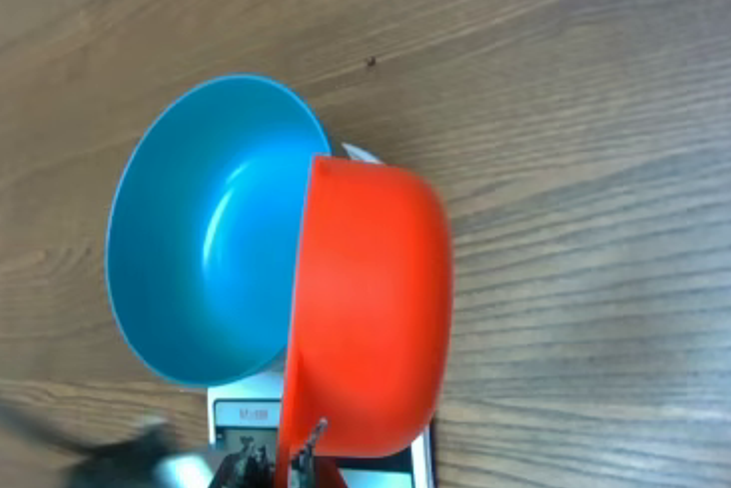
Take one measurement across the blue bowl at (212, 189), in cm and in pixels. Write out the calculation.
Real size ≈ 16.7 cm
Edge pixels: (174, 381), (245, 75)
Size in the image = √((245 - 174)² + (381 - 75)²) = 314 px
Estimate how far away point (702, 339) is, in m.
0.290
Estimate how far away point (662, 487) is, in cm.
28.8
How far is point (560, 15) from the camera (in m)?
0.357
